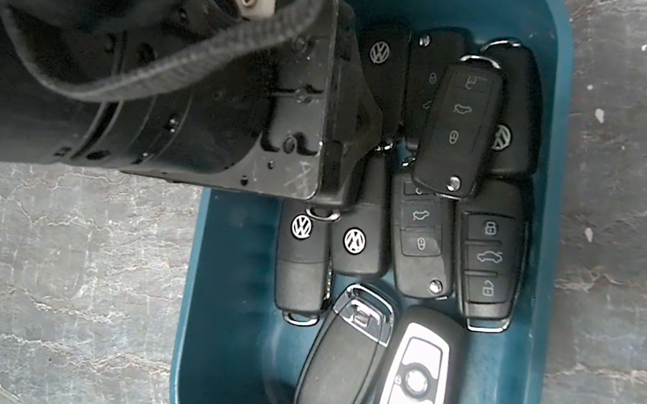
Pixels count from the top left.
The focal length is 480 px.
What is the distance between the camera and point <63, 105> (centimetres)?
Depth: 11.5 centimetres.
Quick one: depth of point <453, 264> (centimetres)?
I'd say 24.1 centimetres.
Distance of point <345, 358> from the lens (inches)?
10.3 inches, roughly.
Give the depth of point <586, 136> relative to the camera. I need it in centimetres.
It's about 23.3 centimetres away.
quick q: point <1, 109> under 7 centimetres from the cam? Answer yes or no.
no
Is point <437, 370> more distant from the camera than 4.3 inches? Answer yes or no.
yes
